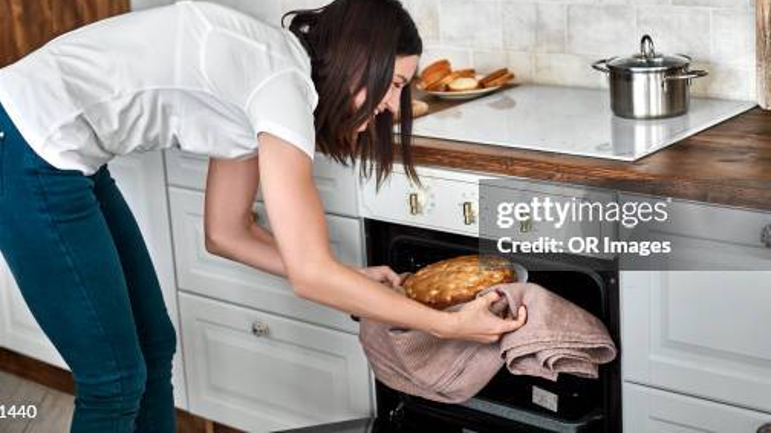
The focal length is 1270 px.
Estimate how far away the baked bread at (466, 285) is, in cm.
243.6
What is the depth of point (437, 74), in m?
3.191
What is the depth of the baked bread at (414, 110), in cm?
296.1
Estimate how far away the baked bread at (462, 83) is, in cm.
308.6
